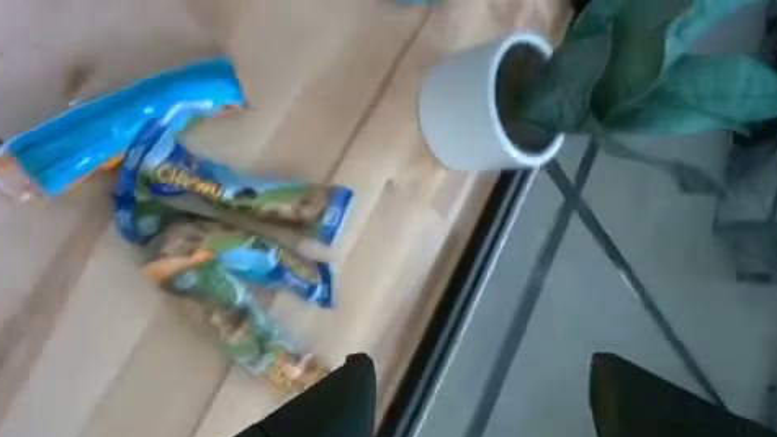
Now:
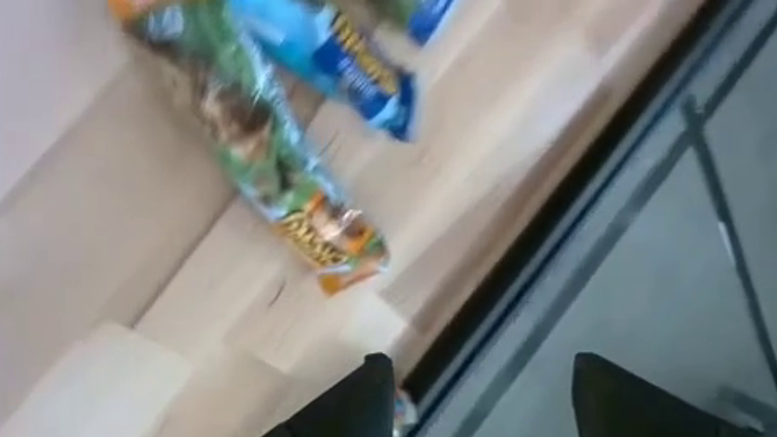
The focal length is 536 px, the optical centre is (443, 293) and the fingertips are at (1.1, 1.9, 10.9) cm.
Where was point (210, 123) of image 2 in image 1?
[215, 327]
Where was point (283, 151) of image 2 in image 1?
[258, 331]
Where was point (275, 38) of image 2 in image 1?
[243, 268]
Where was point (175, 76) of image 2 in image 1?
[192, 306]
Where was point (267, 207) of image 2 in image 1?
[253, 367]
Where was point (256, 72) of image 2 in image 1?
[237, 292]
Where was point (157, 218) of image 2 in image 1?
[187, 390]
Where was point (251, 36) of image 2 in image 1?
[230, 272]
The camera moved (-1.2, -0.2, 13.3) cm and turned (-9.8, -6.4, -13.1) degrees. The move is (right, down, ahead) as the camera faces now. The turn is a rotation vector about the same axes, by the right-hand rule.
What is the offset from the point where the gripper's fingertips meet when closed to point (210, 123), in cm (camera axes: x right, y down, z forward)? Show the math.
Same point in image 1: (215, 327)
Lens distortion: small
Without the rotation = (215, 327) rotated by (9.8, 6.4, 13.1) degrees = (289, 192)
Disparity in x = 289 - 210 = 79 px
Pixels from centre = 289 - 443 = -154 px
Depth = (focal length × move right - pixels from centre × move ahead) / disparity = (536 × (-1.2) - (-154) × 13.3) / 79 = (-643.2 - (-2048.2)) / 79 = 1405 / 79 = 17.8 cm
Right of the camera = (x - centre x) × depth / focal length = (210 - 443) × 17.8 / 536 = -7.7 cm
Down from the camera = (y - centre y) × depth / focal length = (123 - 293) × 17.8 / 536 = -5.6 cm
From the fingertips = (right, down, depth) - fingertips = (-7.7, -5.6, 17.8) - (1.1, 1.9, 10.9) = (-8.8, -7.5, 6.9) cm
Would closing now pinch that exact spot? no
